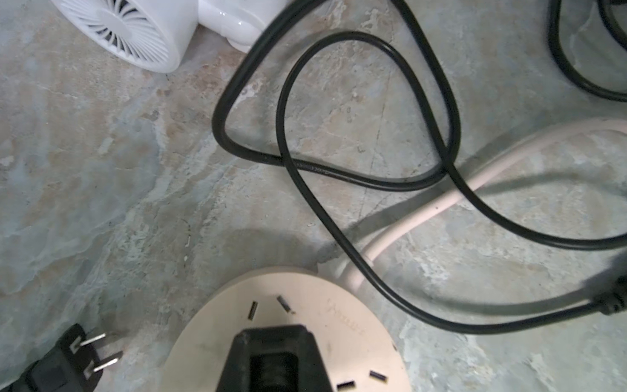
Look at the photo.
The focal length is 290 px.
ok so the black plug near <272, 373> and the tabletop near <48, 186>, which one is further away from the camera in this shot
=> the tabletop
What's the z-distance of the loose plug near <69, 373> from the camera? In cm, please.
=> about 11.4 centimeters
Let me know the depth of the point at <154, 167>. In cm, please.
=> about 14.9 centimeters
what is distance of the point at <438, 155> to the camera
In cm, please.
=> about 17.9 centimeters
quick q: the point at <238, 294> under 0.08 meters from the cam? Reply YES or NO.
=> NO
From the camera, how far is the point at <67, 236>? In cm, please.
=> about 13.6 centimeters
